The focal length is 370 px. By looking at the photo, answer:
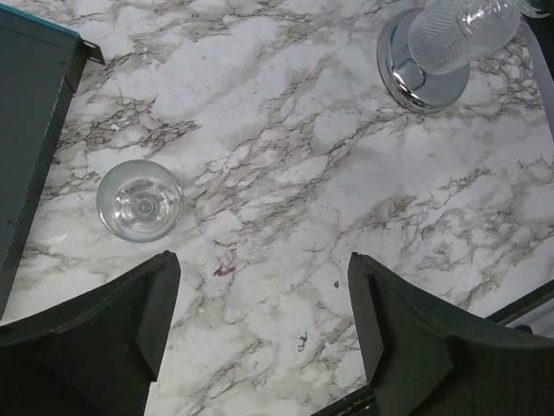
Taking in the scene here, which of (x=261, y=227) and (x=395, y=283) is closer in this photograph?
(x=395, y=283)

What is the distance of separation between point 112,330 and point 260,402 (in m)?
0.402

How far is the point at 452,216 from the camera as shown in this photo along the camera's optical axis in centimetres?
53.7

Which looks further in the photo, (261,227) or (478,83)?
(478,83)

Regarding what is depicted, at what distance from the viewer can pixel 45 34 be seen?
349mm

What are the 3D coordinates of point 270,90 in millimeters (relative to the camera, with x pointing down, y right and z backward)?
(-145, -8, -462)

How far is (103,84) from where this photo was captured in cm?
40.4

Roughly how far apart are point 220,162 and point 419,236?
293 mm

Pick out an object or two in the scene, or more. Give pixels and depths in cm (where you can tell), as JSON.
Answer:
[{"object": "small clear glass", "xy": [139, 200]}, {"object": "marble table", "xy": [286, 154], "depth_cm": 46.4}]

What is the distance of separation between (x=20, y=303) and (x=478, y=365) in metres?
0.431

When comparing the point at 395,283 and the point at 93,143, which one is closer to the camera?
the point at 395,283

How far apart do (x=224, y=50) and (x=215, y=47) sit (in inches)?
0.45

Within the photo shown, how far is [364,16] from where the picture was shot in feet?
1.672

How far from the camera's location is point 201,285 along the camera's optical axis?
0.423m

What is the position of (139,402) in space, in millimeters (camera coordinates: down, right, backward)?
(57, -40, -107)

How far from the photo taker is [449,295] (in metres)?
0.529

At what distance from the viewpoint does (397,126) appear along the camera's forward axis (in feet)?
1.694

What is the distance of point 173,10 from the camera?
431 millimetres
